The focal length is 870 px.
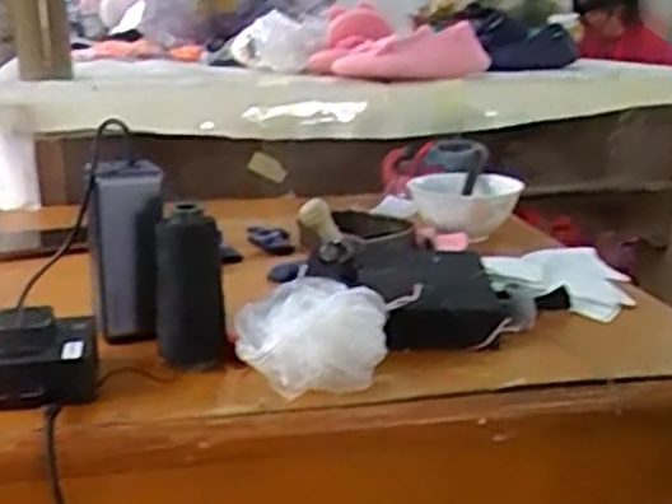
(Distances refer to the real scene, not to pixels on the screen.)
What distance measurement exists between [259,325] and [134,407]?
0.10 m

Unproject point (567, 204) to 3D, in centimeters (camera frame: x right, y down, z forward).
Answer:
(36.7, -7.6, 138.4)

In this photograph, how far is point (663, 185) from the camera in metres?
1.36

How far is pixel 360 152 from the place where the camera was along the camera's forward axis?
3.800 feet

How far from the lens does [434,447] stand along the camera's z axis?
0.56 meters

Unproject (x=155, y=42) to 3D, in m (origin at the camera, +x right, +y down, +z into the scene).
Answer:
(-0.367, -0.427, 1.778)

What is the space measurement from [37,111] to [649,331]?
741mm

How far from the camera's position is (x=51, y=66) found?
1.13 meters

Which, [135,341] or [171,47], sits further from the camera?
[171,47]

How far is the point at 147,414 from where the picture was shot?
55.1 cm

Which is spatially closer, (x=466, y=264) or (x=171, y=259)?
(x=171, y=259)

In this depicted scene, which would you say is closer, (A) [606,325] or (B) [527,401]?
(B) [527,401]

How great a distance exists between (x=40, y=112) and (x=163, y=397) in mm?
600

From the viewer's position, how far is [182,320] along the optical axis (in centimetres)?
59.6

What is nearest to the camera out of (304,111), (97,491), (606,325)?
(97,491)

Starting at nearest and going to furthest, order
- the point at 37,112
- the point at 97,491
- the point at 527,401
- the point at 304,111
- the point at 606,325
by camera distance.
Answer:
the point at 97,491, the point at 527,401, the point at 606,325, the point at 37,112, the point at 304,111

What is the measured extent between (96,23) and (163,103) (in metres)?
1.20

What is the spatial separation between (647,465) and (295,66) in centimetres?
89.8

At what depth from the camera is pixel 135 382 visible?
0.59 metres

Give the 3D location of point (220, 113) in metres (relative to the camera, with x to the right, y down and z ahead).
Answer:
(-0.147, -0.177, 1.117)

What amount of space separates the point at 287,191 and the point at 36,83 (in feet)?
1.16

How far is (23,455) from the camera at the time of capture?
1.683 feet

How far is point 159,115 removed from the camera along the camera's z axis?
3.687 feet
